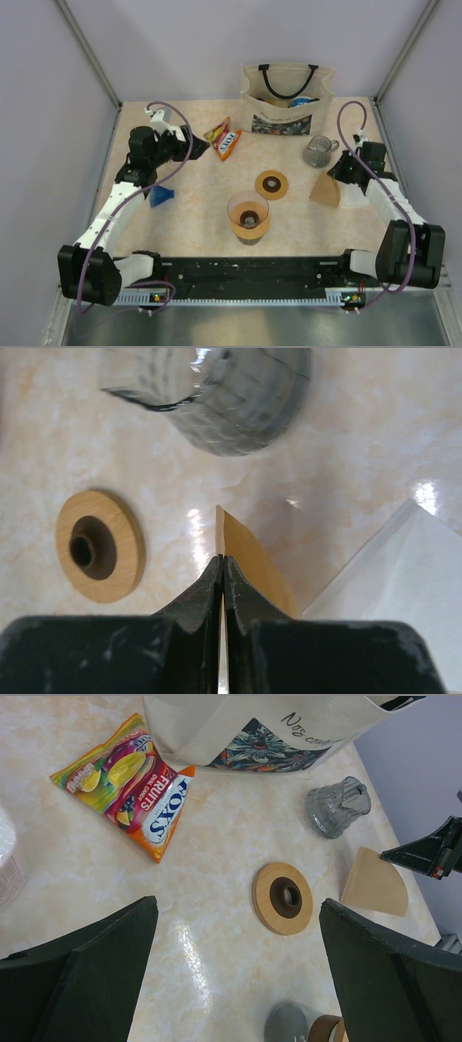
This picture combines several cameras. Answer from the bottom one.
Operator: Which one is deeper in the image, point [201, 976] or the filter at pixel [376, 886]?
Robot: The filter at pixel [376, 886]
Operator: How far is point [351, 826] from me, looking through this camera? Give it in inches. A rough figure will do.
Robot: About 25 inches
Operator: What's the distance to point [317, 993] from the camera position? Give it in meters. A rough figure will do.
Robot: About 0.45 meters
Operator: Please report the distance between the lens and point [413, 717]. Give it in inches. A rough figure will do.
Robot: About 27 inches
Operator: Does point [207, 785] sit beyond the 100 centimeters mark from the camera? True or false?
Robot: False
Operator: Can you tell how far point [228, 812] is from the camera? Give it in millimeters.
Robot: About 461 millimeters
